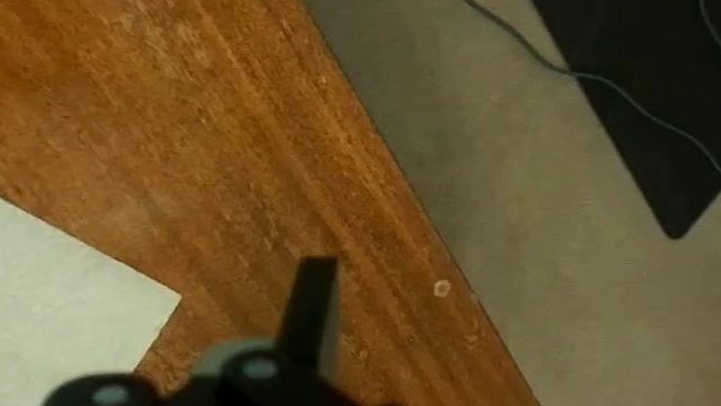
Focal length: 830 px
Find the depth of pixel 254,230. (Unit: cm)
Roughly 59.1 centimetres

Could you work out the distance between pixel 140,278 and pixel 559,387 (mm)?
Roughly 1426 millimetres

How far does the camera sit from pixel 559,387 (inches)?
Roughly 71.3 inches

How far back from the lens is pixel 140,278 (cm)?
Roughly 55.9 centimetres

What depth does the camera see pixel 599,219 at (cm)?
Roughly 176.0 centimetres

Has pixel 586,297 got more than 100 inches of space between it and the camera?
Nope

